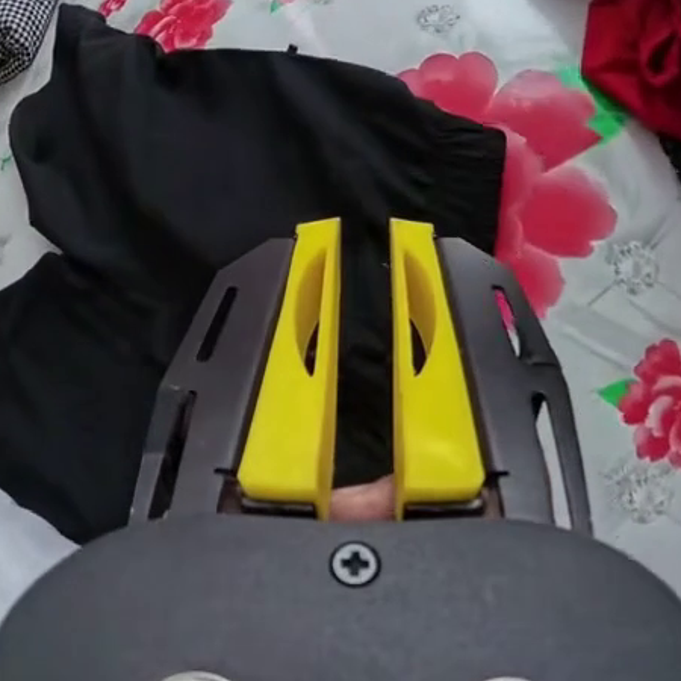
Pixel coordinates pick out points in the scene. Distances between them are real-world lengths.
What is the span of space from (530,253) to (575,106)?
0.117 m

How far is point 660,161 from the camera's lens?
0.741 feet

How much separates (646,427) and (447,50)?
317mm

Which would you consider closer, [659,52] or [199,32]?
[659,52]

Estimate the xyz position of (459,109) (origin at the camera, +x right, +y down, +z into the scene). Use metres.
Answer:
(0.092, -0.169, 0.277)

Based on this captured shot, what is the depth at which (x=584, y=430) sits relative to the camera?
0.821 ft

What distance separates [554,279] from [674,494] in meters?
0.170

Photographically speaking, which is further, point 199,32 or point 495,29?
point 199,32

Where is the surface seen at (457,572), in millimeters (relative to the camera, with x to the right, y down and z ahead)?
(13, 26, 43)

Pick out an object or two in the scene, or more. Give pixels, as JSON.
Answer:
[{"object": "black shorts", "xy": [215, 147]}]

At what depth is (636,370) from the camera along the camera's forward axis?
0.238 meters

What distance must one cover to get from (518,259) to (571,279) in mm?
38

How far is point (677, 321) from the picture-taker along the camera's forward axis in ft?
0.746

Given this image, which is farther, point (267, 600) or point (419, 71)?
point (419, 71)

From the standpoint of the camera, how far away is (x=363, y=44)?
30.6cm

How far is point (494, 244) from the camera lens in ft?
0.850

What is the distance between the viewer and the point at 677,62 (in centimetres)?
17.4

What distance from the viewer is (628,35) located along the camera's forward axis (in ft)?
0.693
